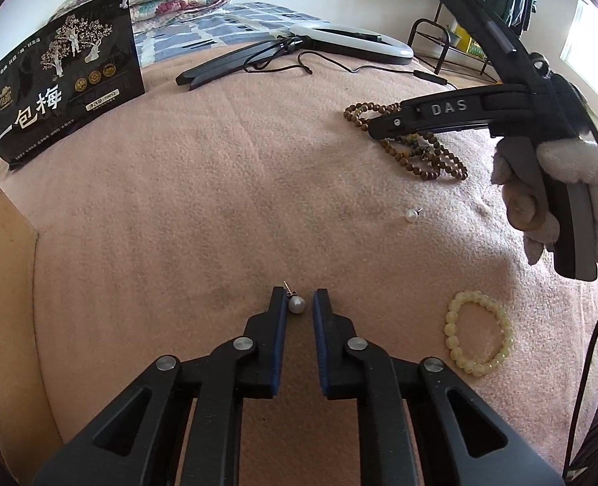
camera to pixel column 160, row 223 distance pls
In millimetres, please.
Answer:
137
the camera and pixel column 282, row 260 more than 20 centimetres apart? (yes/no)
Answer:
No
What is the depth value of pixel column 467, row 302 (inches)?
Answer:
5.0
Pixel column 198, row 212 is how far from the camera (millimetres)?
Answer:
144
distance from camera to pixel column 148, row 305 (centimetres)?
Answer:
11.2
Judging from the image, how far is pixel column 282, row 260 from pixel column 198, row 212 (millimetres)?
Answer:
60
